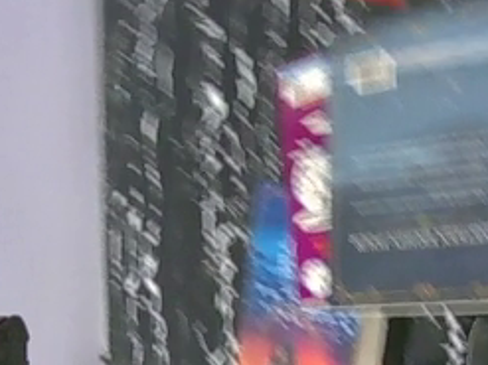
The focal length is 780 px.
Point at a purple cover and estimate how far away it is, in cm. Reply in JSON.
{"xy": [307, 79], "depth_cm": 61.2}
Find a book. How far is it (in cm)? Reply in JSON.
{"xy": [311, 364], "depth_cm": 62.7}
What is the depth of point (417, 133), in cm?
53.7
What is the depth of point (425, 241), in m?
0.522
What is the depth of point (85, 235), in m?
1.000
